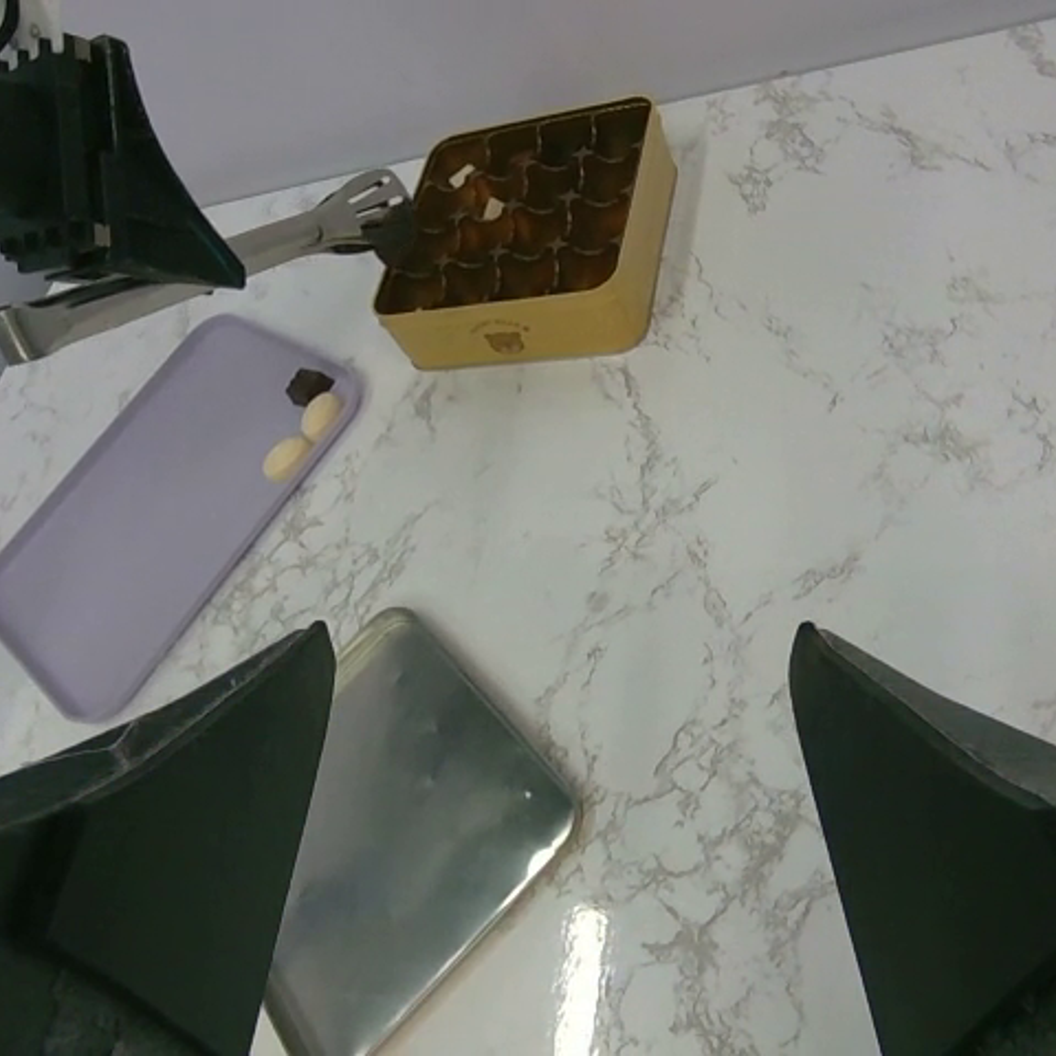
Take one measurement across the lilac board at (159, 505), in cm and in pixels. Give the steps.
Actual size: about 31.1 cm
Opposite edges: (29, 671), (289, 342)
Size in the image = sqrt((289 - 29)^2 + (671 - 342)^2) = 419 px
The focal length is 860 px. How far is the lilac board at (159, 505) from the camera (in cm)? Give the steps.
Depth = focal length * actual size / size in the image = 860 * 31.1 / 419 = 63.8 cm
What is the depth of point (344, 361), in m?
0.656
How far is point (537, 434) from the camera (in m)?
0.552
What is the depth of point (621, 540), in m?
0.492
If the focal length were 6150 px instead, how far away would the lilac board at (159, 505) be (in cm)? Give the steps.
Depth = focal length * actual size / size in the image = 6150 * 31.1 / 419 = 456.5 cm
